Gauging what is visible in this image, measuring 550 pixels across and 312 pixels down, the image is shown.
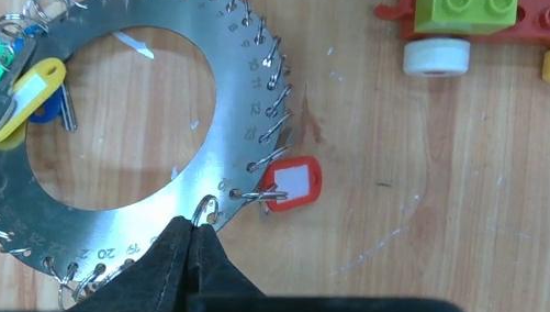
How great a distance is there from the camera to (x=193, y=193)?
20.9 centimetres

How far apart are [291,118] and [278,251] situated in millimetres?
66

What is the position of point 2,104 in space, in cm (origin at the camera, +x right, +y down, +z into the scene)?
(-12.4, -2.4, 20.0)

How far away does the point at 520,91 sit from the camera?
24.5cm

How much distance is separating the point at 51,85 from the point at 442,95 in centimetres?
18.6

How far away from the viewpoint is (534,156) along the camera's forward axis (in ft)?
0.81

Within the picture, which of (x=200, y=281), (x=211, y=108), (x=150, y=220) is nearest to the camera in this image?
(x=200, y=281)

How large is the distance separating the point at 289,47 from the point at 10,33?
137mm

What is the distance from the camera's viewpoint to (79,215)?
20.6cm

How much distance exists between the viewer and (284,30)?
0.23 meters

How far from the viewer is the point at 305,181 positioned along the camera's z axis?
219 mm

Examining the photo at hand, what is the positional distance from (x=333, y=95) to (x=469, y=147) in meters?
0.07

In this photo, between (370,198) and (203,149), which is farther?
(370,198)

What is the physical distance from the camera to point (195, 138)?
0.23 metres

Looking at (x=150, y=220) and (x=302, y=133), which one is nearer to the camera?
(x=150, y=220)

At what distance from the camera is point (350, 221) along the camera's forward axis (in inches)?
9.45

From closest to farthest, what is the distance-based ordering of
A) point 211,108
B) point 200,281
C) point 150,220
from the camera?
1. point 200,281
2. point 150,220
3. point 211,108

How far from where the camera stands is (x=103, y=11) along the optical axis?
22.0 cm

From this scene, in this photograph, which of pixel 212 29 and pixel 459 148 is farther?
pixel 459 148

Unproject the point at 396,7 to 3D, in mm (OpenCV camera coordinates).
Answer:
(52, -64, 216)

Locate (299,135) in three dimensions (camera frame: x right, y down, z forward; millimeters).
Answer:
(11, -10, 236)

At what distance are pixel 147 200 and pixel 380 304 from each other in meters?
0.19

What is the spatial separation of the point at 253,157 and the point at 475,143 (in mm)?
112
